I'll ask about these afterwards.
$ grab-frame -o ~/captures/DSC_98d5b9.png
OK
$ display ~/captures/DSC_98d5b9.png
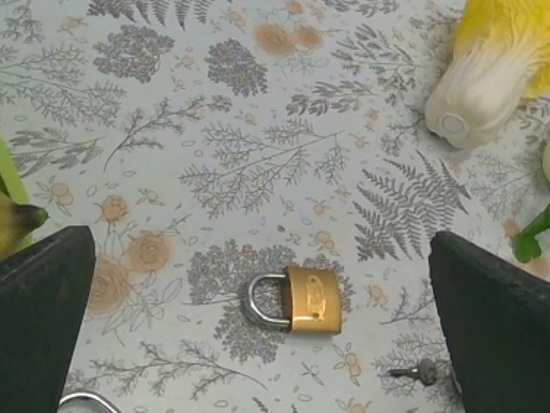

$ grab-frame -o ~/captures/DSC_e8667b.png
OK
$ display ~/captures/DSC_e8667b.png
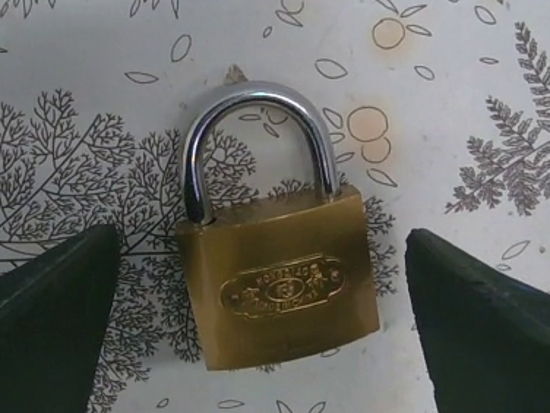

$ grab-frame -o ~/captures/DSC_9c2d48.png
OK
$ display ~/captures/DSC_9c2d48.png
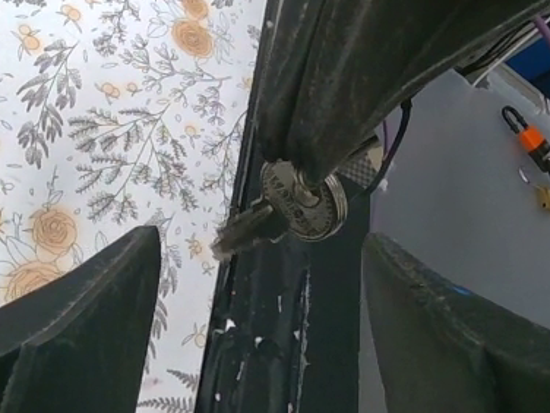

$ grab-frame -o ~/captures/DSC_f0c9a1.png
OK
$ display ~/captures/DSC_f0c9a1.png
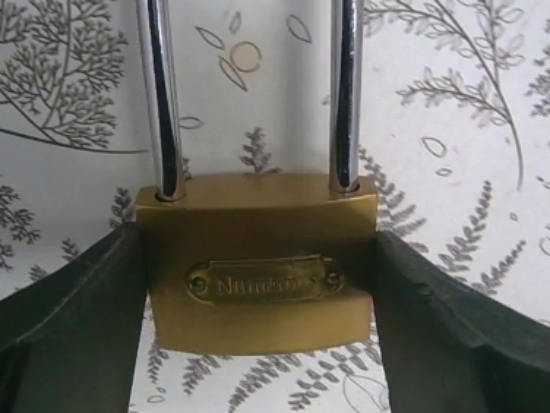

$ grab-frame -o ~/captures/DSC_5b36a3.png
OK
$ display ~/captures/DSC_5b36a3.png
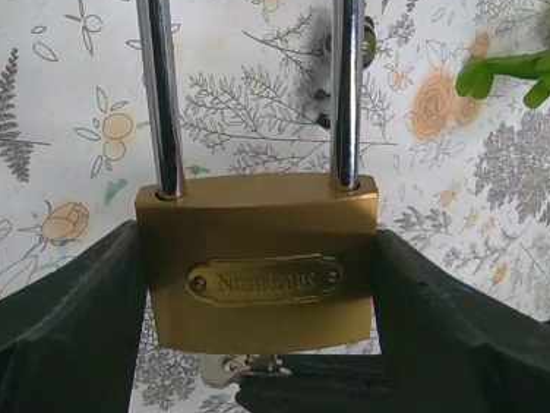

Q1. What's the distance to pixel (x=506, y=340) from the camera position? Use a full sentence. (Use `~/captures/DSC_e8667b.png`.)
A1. Along the camera's viewing axis, pixel (x=506, y=340) is 9 centimetres out.

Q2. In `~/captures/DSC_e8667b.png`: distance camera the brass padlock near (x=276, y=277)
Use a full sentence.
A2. Relative to the camera, the brass padlock near (x=276, y=277) sits at a depth of 14 centimetres.

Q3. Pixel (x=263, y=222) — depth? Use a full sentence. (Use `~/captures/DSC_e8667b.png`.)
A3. Seen from the camera, pixel (x=263, y=222) lies at a depth of 14 centimetres.

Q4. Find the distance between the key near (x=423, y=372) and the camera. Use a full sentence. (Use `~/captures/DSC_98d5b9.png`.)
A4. Along the camera's viewing axis, the key near (x=423, y=372) is 44 centimetres out.

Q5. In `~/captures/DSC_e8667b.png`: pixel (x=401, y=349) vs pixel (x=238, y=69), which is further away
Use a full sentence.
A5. In terms of distance to the camera, between pixel (x=401, y=349) and pixel (x=238, y=69) the larger belongs to pixel (x=401, y=349).

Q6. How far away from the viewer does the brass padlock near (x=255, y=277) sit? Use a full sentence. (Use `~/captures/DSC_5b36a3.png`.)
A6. The camera is separated from the brass padlock near (x=255, y=277) by 14 centimetres.

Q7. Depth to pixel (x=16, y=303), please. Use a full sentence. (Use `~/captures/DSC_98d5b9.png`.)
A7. The scene depth at pixel (x=16, y=303) is 11 centimetres.

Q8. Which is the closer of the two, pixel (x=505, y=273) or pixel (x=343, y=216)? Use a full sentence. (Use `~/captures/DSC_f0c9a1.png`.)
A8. Comparing pixel (x=505, y=273) with pixel (x=343, y=216), the nearer to the camera is pixel (x=343, y=216).

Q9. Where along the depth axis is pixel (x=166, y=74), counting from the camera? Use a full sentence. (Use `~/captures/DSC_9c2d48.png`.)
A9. Pixel (x=166, y=74) appears at a camera distance of 45 centimetres.

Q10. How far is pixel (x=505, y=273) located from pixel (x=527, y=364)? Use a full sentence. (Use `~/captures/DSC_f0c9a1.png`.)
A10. Between pixel (x=505, y=273) and pixel (x=527, y=364), the distance is 13 centimetres.

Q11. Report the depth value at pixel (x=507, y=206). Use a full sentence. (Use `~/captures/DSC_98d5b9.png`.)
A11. The estimated depth of pixel (x=507, y=206) from the camera is 57 centimetres.

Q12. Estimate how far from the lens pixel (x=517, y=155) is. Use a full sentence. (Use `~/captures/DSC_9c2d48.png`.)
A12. Judging by eye, pixel (x=517, y=155) is 77 centimetres from the camera.

